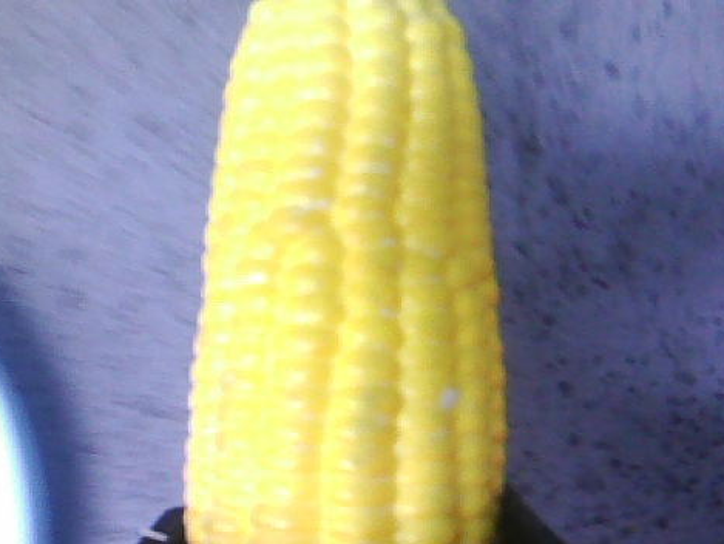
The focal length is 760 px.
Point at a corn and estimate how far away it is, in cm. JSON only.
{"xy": [351, 416], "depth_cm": 9.1}
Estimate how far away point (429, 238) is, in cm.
10.0
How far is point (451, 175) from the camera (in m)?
0.105
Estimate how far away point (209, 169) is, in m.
0.201
